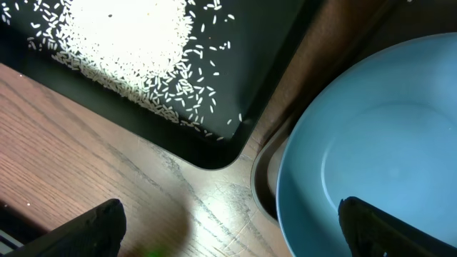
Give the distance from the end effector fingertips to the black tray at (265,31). 5.7 in
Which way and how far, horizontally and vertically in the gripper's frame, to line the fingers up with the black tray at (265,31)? right: 1.1 in, up: 2.4 in
